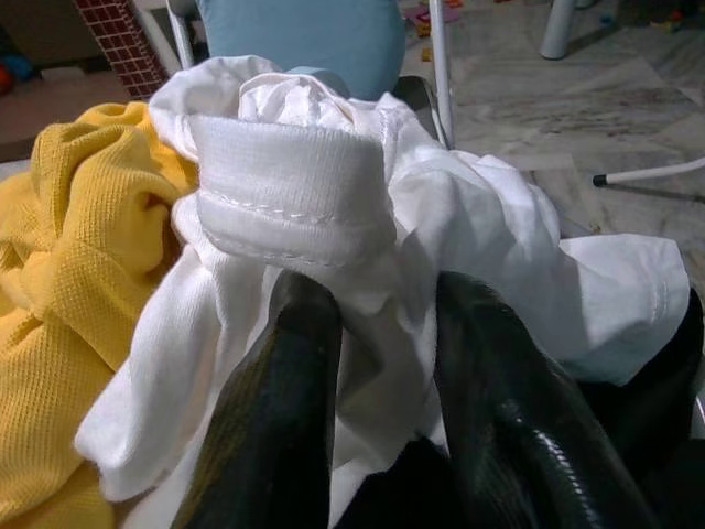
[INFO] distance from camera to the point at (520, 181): 7.2 inches
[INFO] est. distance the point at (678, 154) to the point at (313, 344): 51.1 inches
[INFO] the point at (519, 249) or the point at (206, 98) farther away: The point at (206, 98)
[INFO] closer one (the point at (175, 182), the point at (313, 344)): The point at (313, 344)
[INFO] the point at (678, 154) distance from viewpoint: 42.1 inches
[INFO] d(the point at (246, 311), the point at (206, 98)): 7.1 inches
